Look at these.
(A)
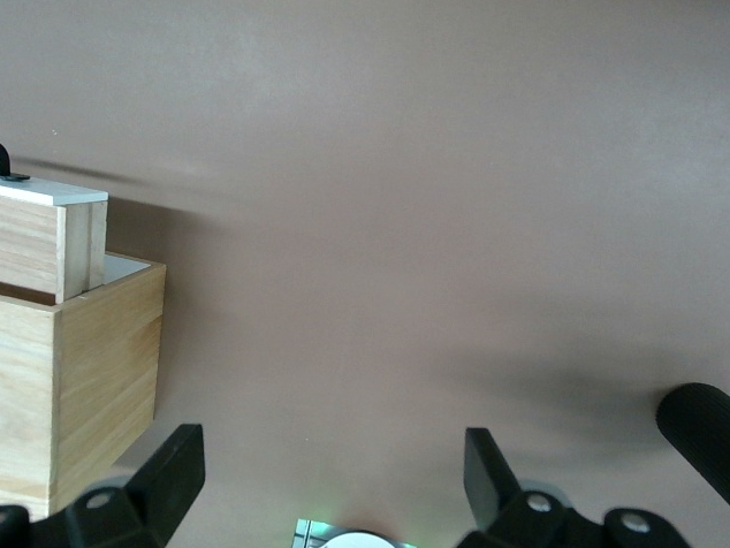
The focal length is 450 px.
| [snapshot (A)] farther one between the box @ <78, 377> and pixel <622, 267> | Pixel <622, 267>. |
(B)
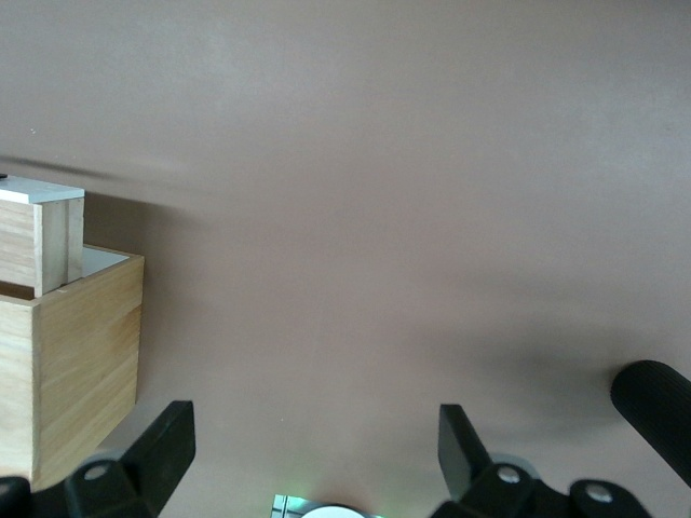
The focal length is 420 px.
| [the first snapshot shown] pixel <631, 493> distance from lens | 25.0 in. |
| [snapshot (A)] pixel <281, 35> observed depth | 20.5 in. |
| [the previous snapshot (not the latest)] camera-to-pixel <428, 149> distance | 21.2 in. |
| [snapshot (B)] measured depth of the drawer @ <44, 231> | 16.4 in. |
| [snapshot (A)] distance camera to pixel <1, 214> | 19.0 in. |
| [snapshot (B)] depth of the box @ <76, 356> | 19.1 in. |
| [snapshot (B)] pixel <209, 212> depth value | 22.5 in. |
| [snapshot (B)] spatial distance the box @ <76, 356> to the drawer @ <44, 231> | 6.2 in. |
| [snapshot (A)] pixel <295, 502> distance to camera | 27.3 in. |
